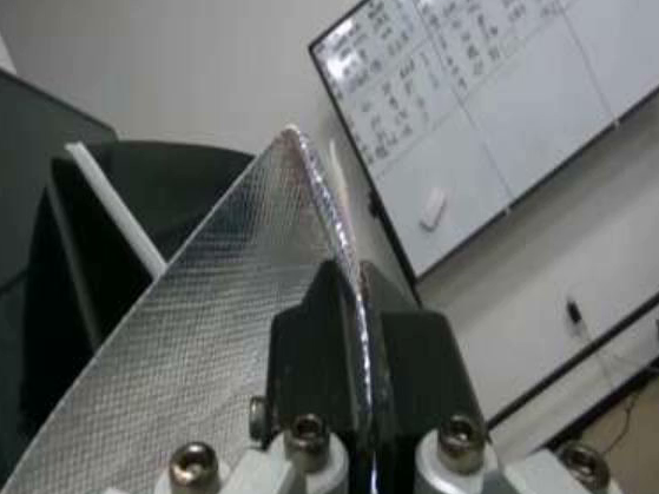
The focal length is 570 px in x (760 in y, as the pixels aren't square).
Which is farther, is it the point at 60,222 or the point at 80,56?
the point at 80,56

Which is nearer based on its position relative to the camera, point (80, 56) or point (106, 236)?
point (106, 236)

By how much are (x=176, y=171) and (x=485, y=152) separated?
1.545 meters

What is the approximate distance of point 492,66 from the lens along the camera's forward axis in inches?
94.47

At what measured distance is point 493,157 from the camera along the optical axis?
2405mm

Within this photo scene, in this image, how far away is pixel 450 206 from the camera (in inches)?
95.12

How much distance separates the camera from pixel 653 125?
2693 mm

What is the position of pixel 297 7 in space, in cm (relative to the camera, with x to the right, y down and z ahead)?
(-14.9, -82.0, 265.2)

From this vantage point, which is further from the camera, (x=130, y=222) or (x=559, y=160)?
(x=559, y=160)

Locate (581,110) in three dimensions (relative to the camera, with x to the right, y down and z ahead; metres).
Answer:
(1.023, -0.414, 2.389)

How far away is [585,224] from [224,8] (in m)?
1.837

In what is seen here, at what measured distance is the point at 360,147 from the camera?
2429mm

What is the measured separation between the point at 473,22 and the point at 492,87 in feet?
0.701

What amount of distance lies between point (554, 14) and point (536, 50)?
0.412 ft

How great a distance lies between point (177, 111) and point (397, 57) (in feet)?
3.420

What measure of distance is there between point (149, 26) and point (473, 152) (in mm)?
1546

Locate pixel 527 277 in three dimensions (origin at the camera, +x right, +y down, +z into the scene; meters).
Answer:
(0.926, 0.112, 2.730)

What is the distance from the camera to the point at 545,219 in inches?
107.08

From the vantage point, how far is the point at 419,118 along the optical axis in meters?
2.416

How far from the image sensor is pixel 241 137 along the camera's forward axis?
2674mm

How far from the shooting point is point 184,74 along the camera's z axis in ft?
8.795
